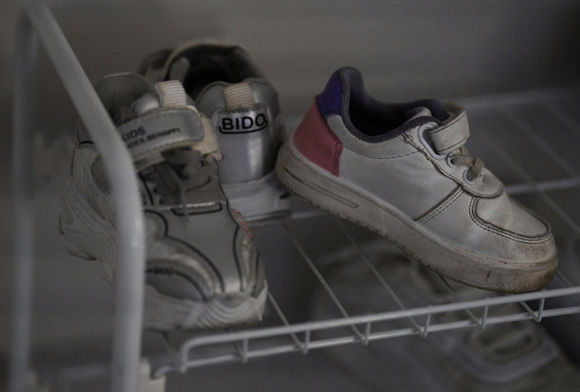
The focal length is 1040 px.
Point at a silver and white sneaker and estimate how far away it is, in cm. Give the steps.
Position in the image: (415, 185)
Edges: (306, 116), (552, 276)
Span in pixels = √((552 - 306)² + (276 - 116)²) = 293 px
Real span ≈ 16.9 cm
Distance = focal length × real span / span in pixels = 1040 × 16.9 / 293 = 60.0 cm
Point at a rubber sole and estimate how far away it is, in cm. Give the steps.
Position in the image: (405, 229)
Edges: (275, 167), (540, 287)
Span in pixels = √((540 - 275)² + (287 - 167)²) = 291 px
Real span ≈ 16.9 cm
Distance = focal length × real span / span in pixels = 1040 × 16.9 / 291 = 60.4 cm
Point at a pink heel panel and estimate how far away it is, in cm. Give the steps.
Position in the image: (318, 141)
Edges: (306, 112), (337, 176)
Span in pixels = √((337 - 306)² + (176 - 112)²) = 71 px
Real span ≈ 4.2 cm
Distance = focal length × real span / span in pixels = 1040 × 4.2 / 71 = 61.5 cm
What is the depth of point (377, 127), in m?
0.635
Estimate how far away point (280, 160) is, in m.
0.636
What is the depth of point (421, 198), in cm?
59.4
